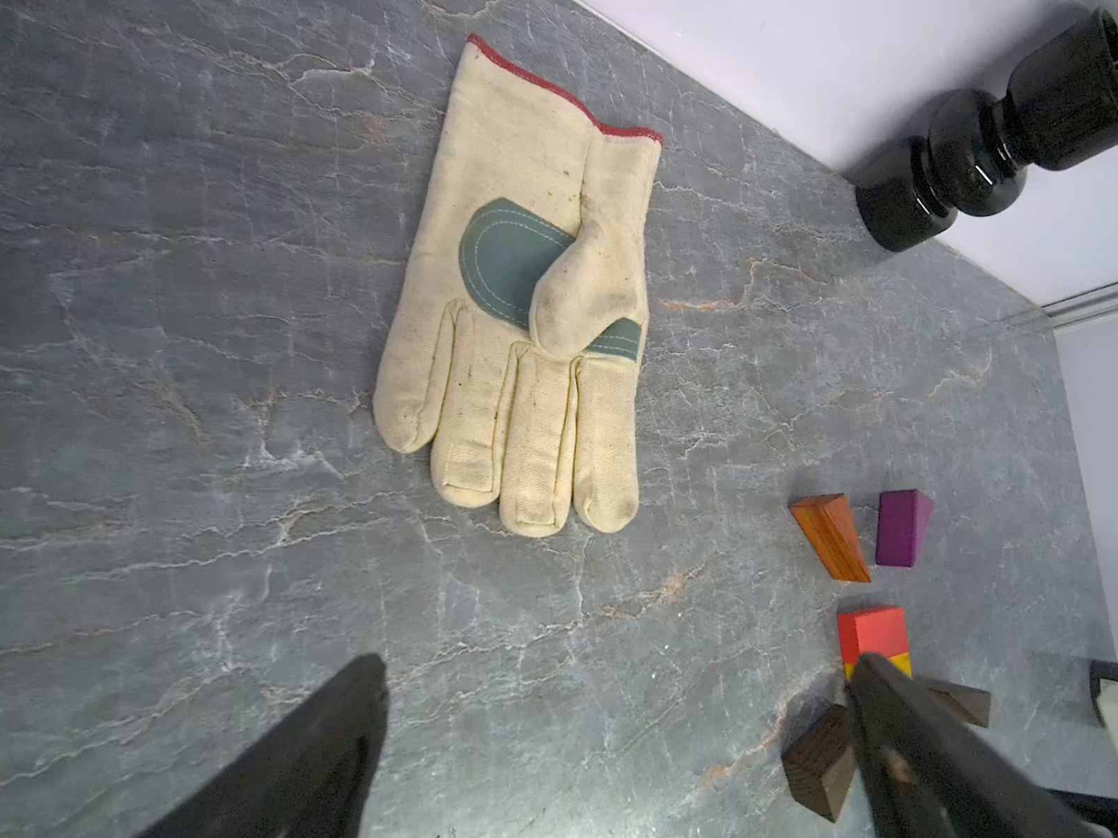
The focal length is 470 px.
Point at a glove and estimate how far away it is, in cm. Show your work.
Position in the image: (516, 337)
Edge pixels: (502, 519), (530, 73)
Size in pixels = √((530 - 502)² + (519 - 73)²) = 447 px
Actual size ≈ 24.2 cm
Distance from the camera = focal length · actual size / size in pixels = 470 · 24.2 / 447 = 25.4 cm
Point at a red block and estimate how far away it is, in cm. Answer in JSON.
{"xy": [871, 628], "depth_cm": 33.7}
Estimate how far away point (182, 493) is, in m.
0.18
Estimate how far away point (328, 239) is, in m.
0.22
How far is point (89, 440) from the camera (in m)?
0.17
